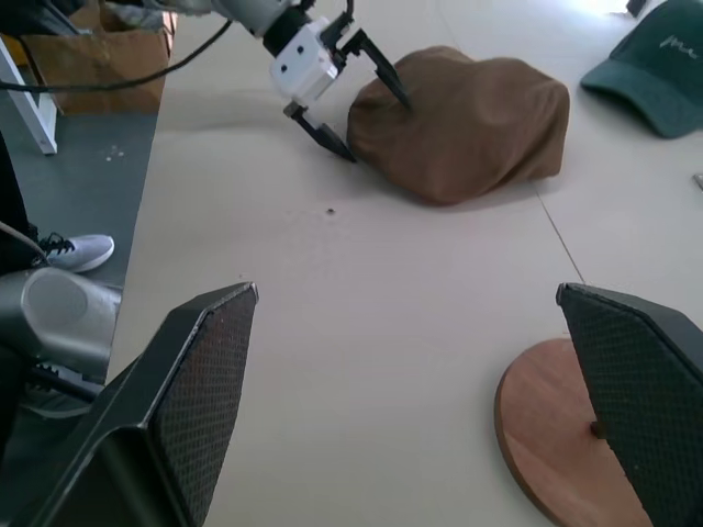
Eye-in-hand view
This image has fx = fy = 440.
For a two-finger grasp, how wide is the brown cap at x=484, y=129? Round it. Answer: 22 cm
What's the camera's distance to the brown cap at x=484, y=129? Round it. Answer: 42 cm
